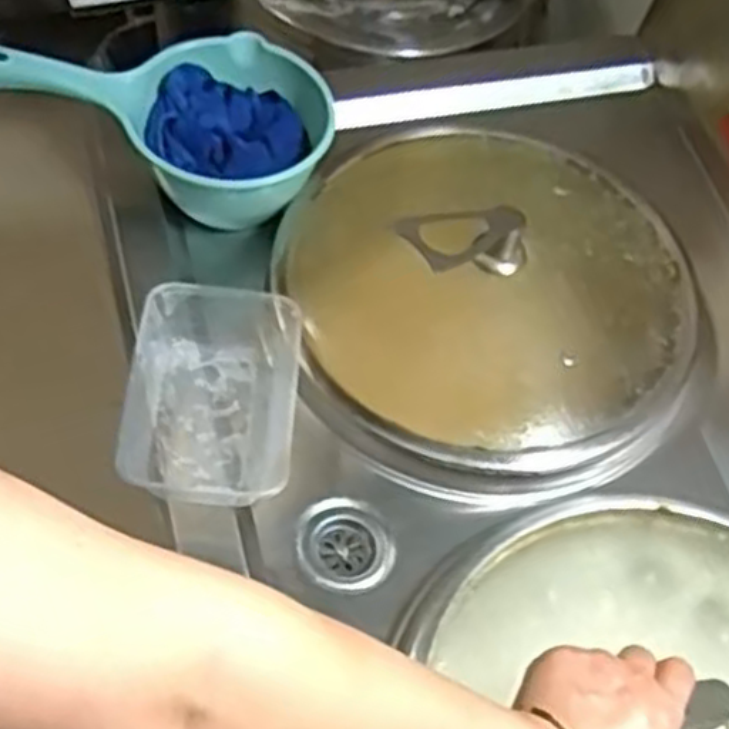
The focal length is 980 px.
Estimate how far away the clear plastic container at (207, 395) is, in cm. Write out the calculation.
Opposite edges: (205, 285), (205, 506)
Real size: about 15.4 cm
Size in pixels = 506 - 285 = 221 px
Distance from the camera = focal length * real size / size in pixels = 980 * 15.4 / 221 = 68.3 cm
